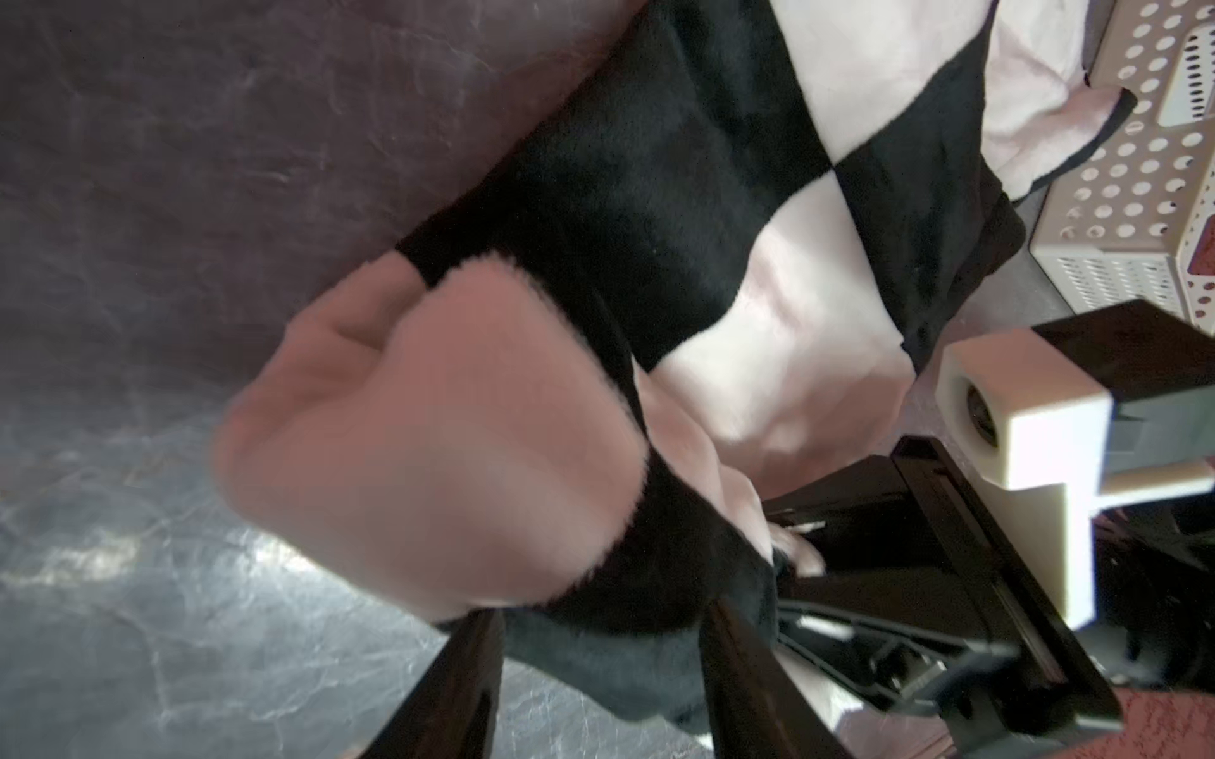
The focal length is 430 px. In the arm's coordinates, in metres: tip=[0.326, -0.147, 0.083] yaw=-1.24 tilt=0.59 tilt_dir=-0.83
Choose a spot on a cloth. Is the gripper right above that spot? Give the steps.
Cloth: at (643, 338)
Spot straight below the gripper: (499, 480)
Offset right in the picture ≈ 0.054 m
Offset up in the picture ≈ 0.045 m
Picture right, in the arm's axes = (cos(yaw), sin(yaw)) = (cos(-1.24), sin(-1.24)) = (0.325, -0.946)
Picture up, in the arm's axes = (-sin(yaw), cos(yaw)) = (0.946, 0.325)
Move = offset right * picture right + offset up * picture up = 0.054 * (0.325, -0.946) + 0.045 * (0.946, 0.325) = (0.060, -0.036) m
New position = tip + move = (0.326, -0.147) + (0.060, -0.036) = (0.386, -0.183) m
Distance to move = sqrt(0.060^2 + (-0.036)^2) = 0.070 m
Lined up (within 0.02 m)? 0.070 >= 0.02, so no
